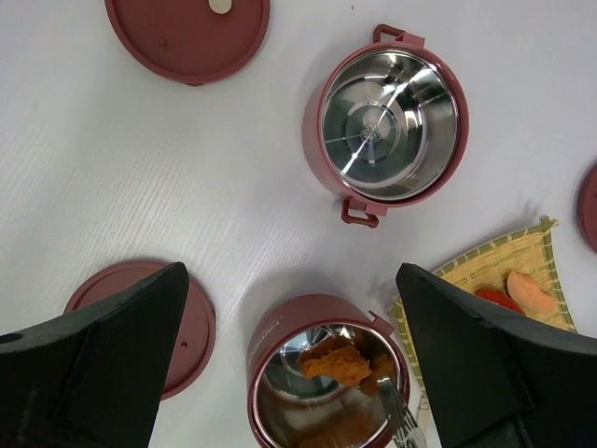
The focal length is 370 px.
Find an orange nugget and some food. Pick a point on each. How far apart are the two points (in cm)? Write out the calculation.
Orange nugget: pixel (342, 364), depth ≈ 37.4 cm
Food: pixel (525, 291), depth ≈ 42.4 cm
Offset across the image ≈ 23.1 cm
Depth offset = 42.4 − 37.4 = 5.0 cm
Straight-line distance = √(offset across the image² + depth offset²) = √(23.1² + 5.0²) = 23.6 cm
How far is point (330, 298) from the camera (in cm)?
36.6
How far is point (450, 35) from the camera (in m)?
0.386
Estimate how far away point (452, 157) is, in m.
0.342
